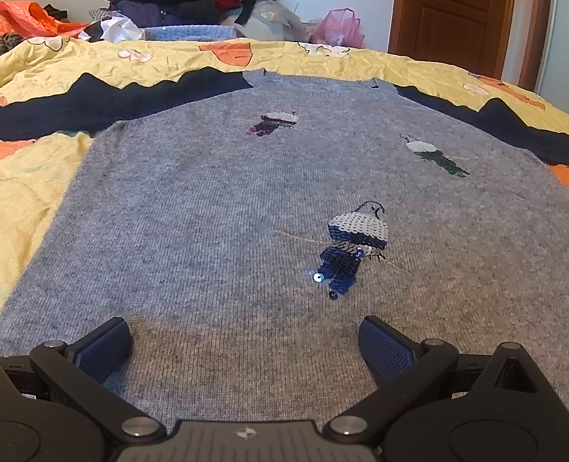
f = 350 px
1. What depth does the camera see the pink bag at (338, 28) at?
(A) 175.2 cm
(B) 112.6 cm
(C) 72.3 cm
A
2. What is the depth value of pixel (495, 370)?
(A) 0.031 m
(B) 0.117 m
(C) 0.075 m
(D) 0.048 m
C
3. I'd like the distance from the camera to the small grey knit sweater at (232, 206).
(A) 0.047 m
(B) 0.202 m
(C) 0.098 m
B
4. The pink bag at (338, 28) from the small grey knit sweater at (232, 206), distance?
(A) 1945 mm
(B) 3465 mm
A
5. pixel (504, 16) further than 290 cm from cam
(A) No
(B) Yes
A
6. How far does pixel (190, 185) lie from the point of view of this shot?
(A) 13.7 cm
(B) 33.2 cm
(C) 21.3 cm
C
